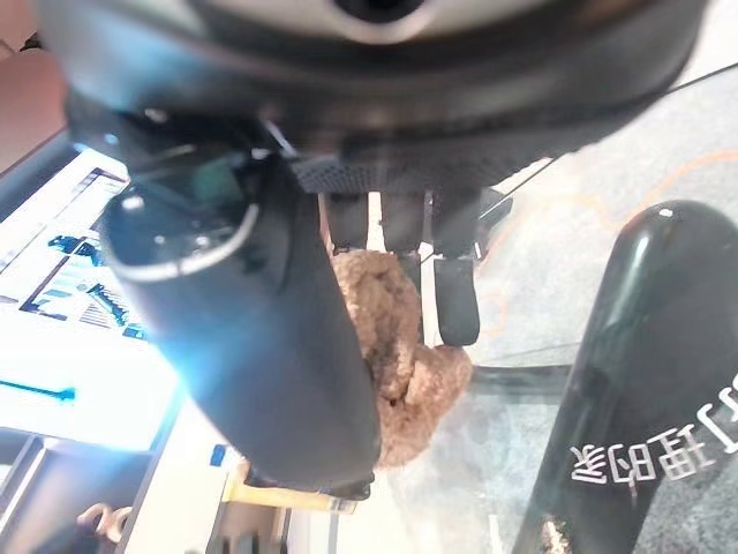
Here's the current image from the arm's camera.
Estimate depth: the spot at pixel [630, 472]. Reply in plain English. That's 0.210 metres.
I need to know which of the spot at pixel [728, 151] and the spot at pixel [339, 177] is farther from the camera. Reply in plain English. The spot at pixel [728, 151] is the more distant one.
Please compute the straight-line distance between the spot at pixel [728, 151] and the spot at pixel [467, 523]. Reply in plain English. Estimated: 0.772 metres.
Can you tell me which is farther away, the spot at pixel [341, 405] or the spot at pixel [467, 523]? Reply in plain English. The spot at pixel [467, 523] is deeper.
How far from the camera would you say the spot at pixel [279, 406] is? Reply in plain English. 0.065 metres.
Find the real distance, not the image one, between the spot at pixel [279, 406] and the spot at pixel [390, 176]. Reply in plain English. It comes to 0.050 metres.
